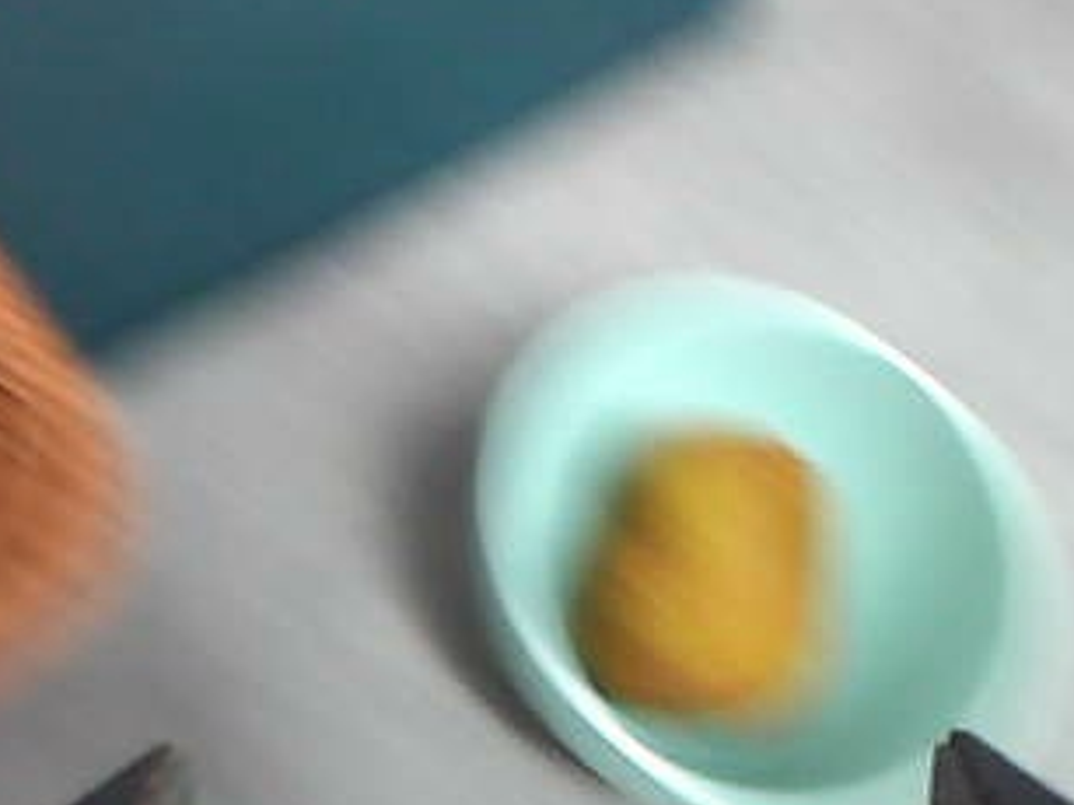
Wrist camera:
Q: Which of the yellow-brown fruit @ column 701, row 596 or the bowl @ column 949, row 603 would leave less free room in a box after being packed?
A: the bowl
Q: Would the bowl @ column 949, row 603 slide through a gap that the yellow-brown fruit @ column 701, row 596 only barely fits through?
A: no
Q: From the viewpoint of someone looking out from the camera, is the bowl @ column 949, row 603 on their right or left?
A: right
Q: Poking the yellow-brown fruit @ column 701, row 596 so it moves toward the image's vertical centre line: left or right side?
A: right
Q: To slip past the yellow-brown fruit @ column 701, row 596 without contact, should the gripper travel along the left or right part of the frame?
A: left
